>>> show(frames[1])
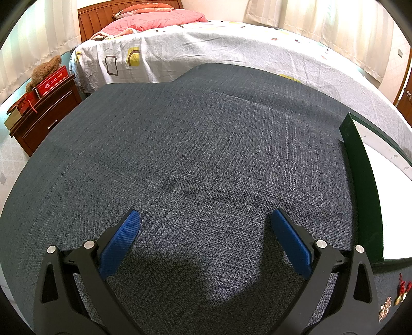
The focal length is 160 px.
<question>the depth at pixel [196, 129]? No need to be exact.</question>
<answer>17 centimetres</answer>
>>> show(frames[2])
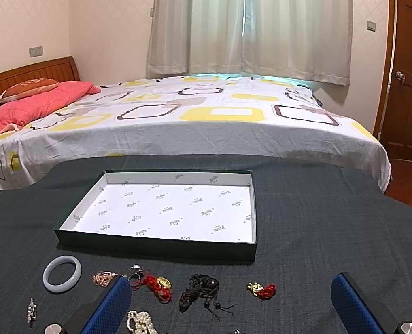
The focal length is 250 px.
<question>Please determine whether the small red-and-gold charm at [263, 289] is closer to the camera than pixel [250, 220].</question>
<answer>yep</answer>
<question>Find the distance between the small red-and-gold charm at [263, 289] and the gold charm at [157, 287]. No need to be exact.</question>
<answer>13 centimetres</answer>
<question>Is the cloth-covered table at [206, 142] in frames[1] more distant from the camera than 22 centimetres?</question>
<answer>nope</answer>
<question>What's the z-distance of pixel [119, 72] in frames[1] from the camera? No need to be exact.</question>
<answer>53 centimetres</answer>
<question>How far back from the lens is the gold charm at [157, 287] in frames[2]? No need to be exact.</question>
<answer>28 centimetres</answer>
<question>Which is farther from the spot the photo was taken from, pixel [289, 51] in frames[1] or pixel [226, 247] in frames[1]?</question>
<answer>pixel [289, 51] in frames[1]</answer>
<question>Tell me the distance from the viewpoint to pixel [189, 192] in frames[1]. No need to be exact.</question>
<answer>12 centimetres</answer>
